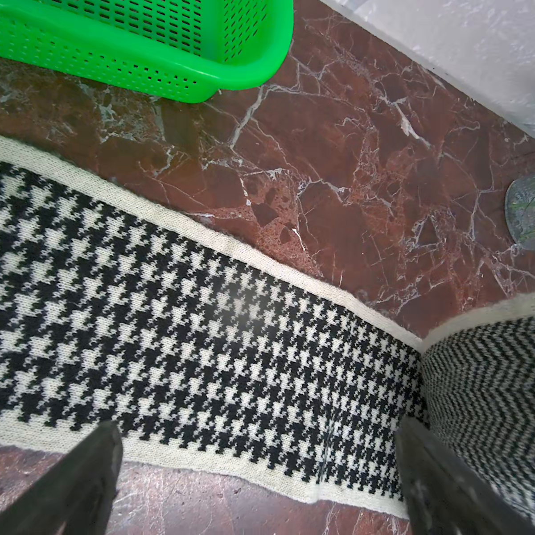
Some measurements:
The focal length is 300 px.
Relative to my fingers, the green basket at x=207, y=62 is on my left.
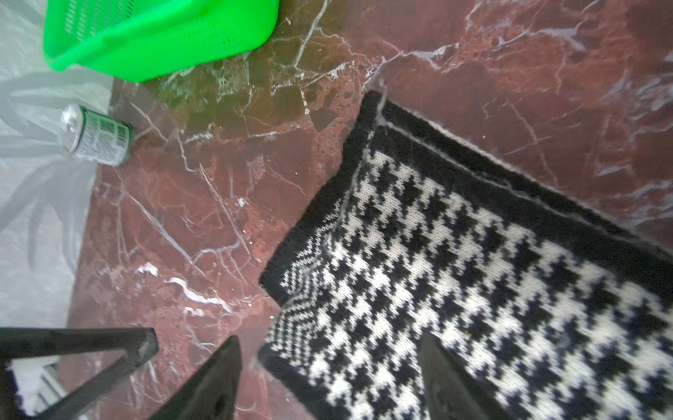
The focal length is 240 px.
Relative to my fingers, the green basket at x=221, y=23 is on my left.
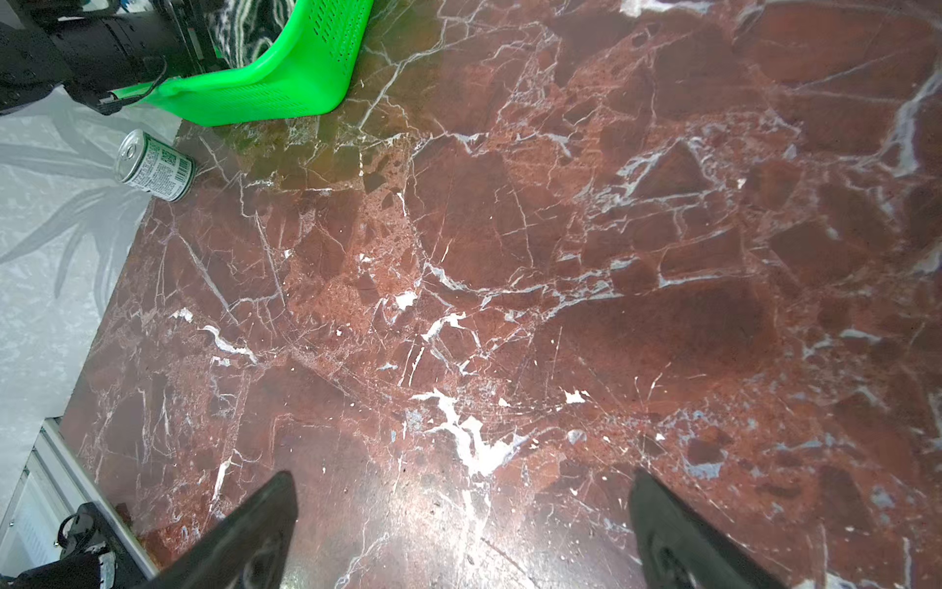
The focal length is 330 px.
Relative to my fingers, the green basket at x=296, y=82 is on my left.
